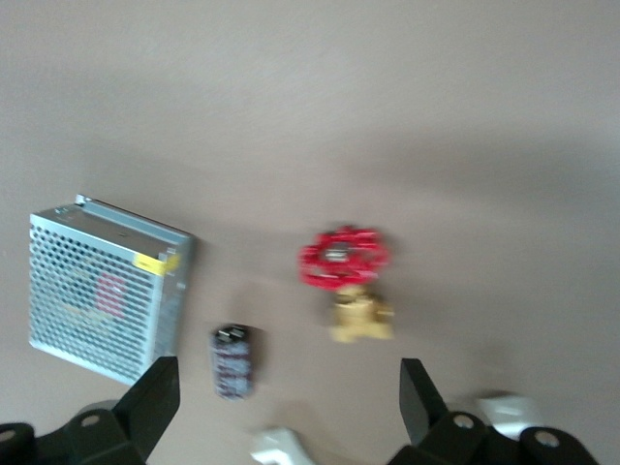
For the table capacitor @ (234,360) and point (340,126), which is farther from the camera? The table capacitor @ (234,360), by depth.
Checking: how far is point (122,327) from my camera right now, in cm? I'd estimate 26 centimeters.
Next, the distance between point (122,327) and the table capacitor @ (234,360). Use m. About 0.08 meters, straight-line.
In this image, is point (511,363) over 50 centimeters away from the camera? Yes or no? no
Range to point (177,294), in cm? Roughly 28 centimeters.
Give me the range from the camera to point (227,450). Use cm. The depth is 33 centimeters.
